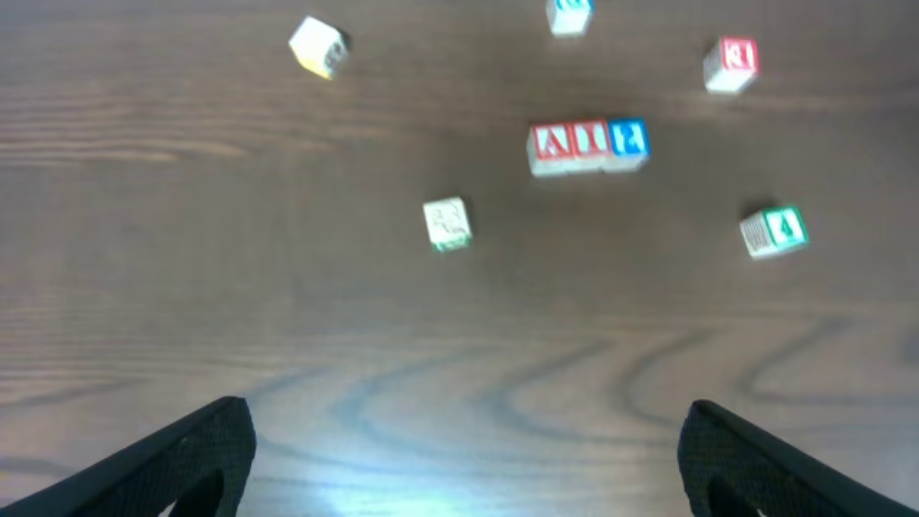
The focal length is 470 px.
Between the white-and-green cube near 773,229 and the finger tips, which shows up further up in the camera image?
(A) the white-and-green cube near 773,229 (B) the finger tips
A
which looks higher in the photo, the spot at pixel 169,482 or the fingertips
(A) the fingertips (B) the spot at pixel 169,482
A
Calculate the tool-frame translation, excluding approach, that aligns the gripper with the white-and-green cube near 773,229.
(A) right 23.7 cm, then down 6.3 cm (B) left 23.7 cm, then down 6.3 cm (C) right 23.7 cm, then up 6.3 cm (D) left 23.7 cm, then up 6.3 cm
A
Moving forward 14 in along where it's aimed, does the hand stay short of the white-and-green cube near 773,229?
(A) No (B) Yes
A
